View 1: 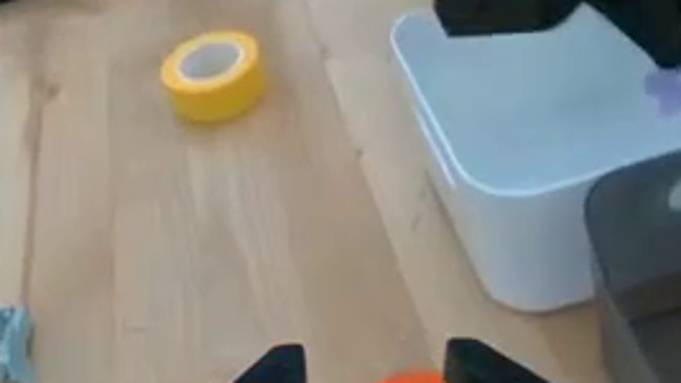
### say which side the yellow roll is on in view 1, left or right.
left

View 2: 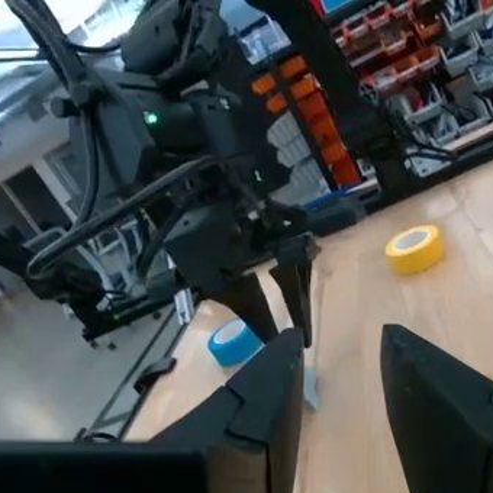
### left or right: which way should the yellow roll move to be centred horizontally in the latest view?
left

